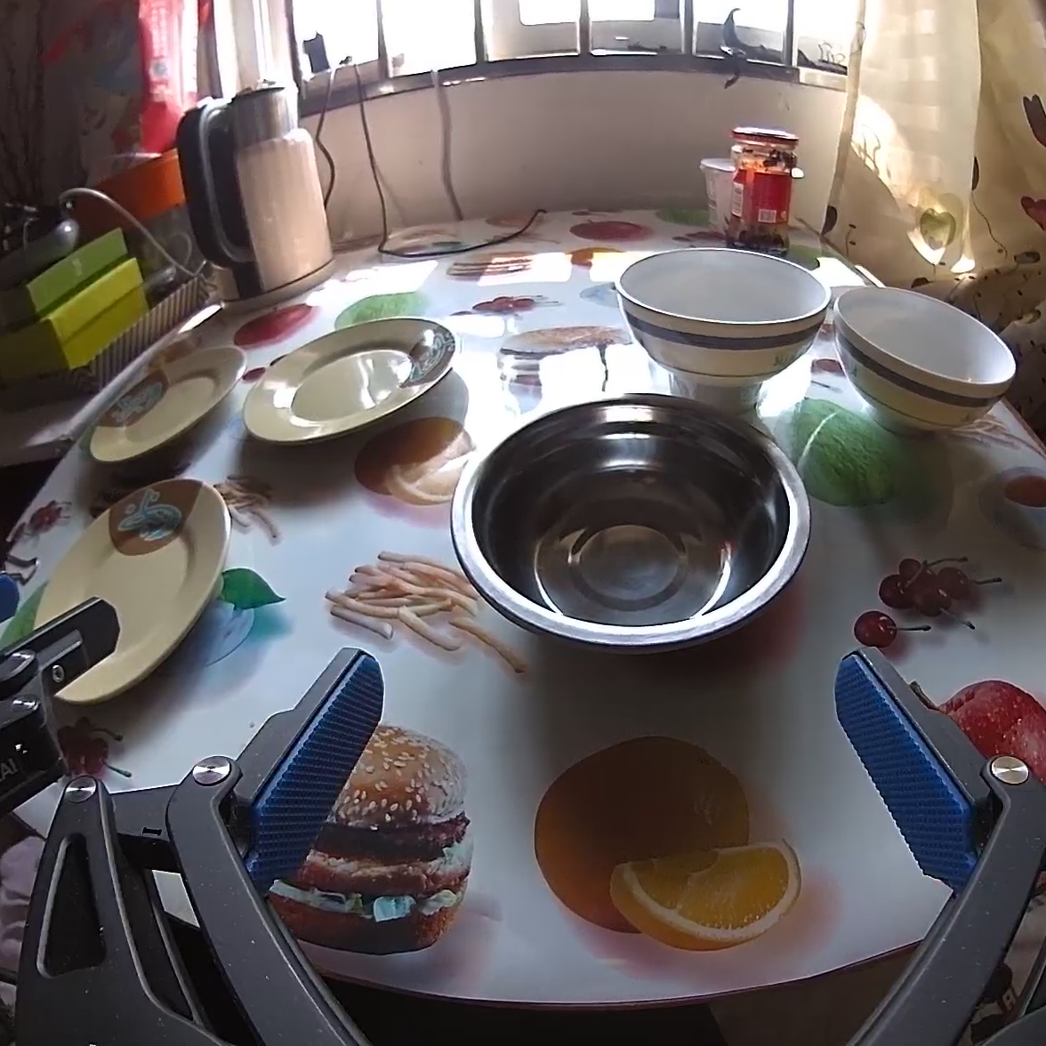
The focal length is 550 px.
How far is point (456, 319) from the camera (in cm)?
39.9
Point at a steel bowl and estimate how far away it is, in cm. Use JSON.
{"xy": [631, 518], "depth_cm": 23.4}
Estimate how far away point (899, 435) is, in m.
0.279
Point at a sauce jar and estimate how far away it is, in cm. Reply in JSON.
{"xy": [762, 189], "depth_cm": 44.3}
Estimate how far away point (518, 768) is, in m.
0.157
